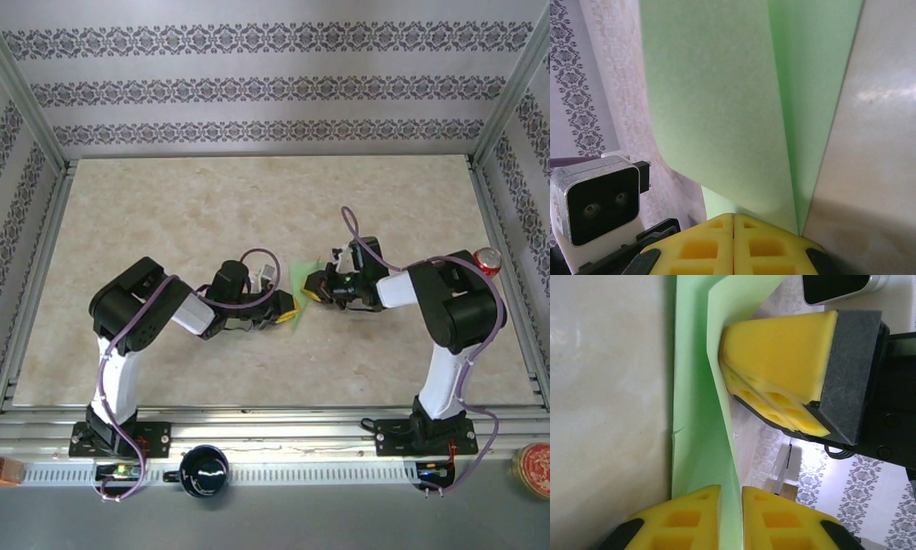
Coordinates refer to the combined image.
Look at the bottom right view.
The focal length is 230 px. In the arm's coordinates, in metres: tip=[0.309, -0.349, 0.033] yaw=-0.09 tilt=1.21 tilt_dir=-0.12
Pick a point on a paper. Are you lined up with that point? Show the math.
Paper: at (693, 419)
Spot straight below the gripper: (698, 486)
Gap right in the picture ≈ 0.001 m
Gap up in the picture ≈ 0.033 m
Picture right, in the arm's axes = (cos(yaw), sin(yaw)) = (cos(-0.09), sin(-0.09)) = (0.996, -0.090)
Picture up, in the arm's axes = (-sin(yaw), cos(yaw)) = (0.090, 0.996)
Move = gap right * picture right + gap up * picture up = 0.001 * (0.996, -0.090) + 0.033 * (0.090, 0.996) = (0.004, 0.033) m
New position = tip + move = (0.309, -0.349) + (0.004, 0.033) = (0.313, -0.316) m
Distance to move = sqrt(0.004^2 + 0.033^2) = 0.033 m
Lined up (within 0.02 m)? 0.033 >= 0.02, so no
